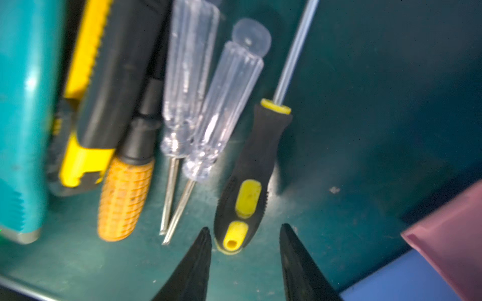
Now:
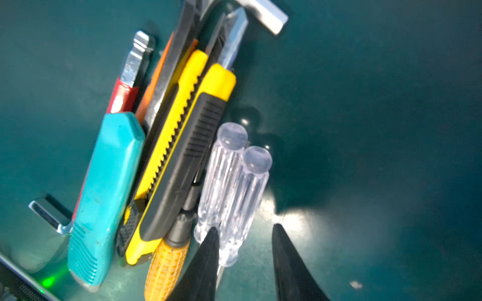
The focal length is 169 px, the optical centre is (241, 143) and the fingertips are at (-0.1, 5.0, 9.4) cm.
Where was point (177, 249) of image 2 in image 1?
[136, 168]
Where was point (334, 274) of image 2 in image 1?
[314, 185]
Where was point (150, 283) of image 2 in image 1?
[104, 214]
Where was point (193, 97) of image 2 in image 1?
out of view
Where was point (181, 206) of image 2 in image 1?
[135, 102]
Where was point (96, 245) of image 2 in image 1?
[15, 173]
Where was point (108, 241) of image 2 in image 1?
[34, 166]
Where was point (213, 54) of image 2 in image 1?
out of view
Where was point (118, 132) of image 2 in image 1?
out of view
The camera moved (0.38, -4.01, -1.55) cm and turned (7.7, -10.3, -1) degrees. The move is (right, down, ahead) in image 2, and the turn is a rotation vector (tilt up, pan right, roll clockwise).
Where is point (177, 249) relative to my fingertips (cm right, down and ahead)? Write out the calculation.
Match in image 1: (136, 168)
Lens distortion: small
Corrected for the turn = (136, 168) rotated by (-7.7, 10.3, 1) degrees = (172, 187)
Disparity in y = 187 - 249 = -62 px
Pixels from centre = 187 - 143 = 44 px
Depth = (focal length · move down - pixels from centre · move ahead) / disparity = (169 · (-4.01) - 44 · (-1.55)) / (-62) = (-677.69 - (-68.2)) / (-62) = -609.49 / (-62) = 9.8 cm
Right of the camera ≈ -3.8 cm
Down from the camera ≈ 5.8 cm
From the fingertips = (right, down, depth) - fingertips = (-3.8, 5.8, 9.8) - (-0.1, 5.0, 9.4) = (-3.7, 0.8, 0.4) cm
Between the fingers? maybe
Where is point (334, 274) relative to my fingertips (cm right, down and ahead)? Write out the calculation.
Match in image 1: (314, 185)
Lens distortion: small
Corrected for the turn = (314, 185) rotated by (-7.7, 10.3, 1) degrees = (357, 218)
Disparity in y = 218 - 274 = -56 px
Pixels from centre = 218 - 143 = 75 px
Depth = (focal length · move down - pixels from centre · move ahead) / disparity = (169 · (-4.01) - 75 · (-1.55)) / (-56) = (-677.69 - (-116.25)) / (-56) = -561.44 / (-56) = 10.0 cm
Right of the camera ≈ 5.5 cm
Down from the camera ≈ 7.3 cm
From the fingertips = (right, down, depth) - fingertips = (5.5, 7.3, 10.0) - (-0.1, 5.0, 9.4) = (5.6, 2.3, 0.6) cm
Between the fingers? no
